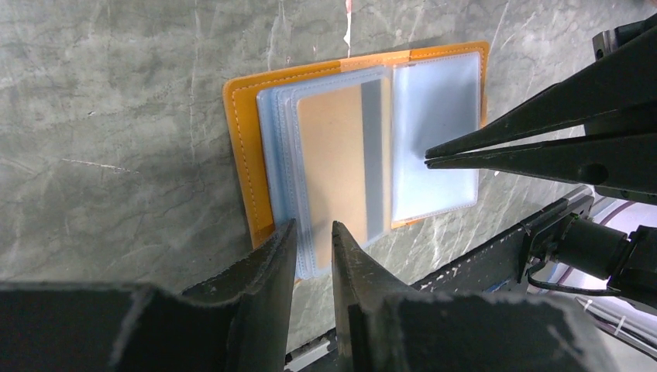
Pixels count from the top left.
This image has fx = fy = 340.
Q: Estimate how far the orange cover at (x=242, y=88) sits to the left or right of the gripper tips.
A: Left by 2.6 centimeters.
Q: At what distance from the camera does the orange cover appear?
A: 12.6 centimeters.
